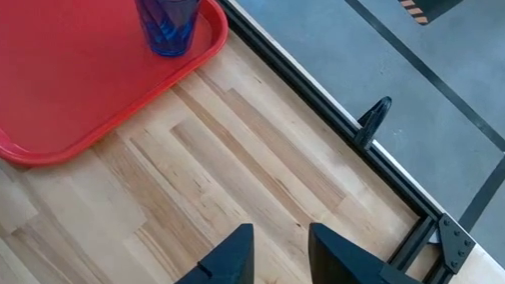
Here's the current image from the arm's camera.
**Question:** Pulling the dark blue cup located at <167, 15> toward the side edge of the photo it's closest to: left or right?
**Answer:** Left

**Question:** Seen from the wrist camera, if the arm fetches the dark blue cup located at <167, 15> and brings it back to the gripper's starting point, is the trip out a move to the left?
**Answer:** Yes

